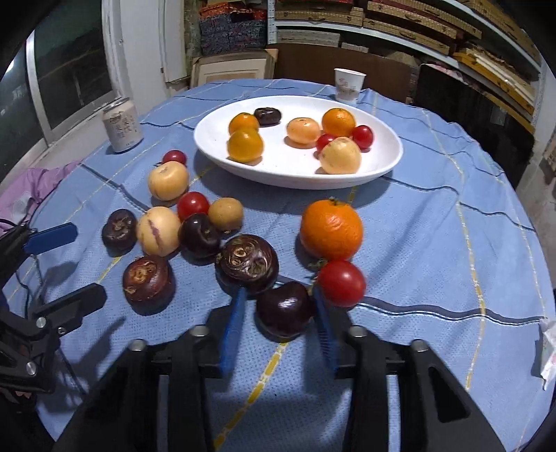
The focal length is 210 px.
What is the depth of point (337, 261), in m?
0.128
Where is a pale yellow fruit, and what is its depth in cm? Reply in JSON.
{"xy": [340, 156], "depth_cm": 17.7}
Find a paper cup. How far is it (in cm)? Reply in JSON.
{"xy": [348, 80], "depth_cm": 36.6}
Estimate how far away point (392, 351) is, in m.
0.068
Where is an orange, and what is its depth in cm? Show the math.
Position in the image: (330, 233)
Edge pixels: (300, 229), (362, 229)
Apparent span = 362 - 300 = 62 px
Real span ≈ 4.2 cm
Distance from the camera = focal length × real span / apparent span = 210 × 4.2 / 62 = 14.2 cm
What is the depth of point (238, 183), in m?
0.210
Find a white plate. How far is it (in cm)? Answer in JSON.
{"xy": [286, 175], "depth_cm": 15.6}
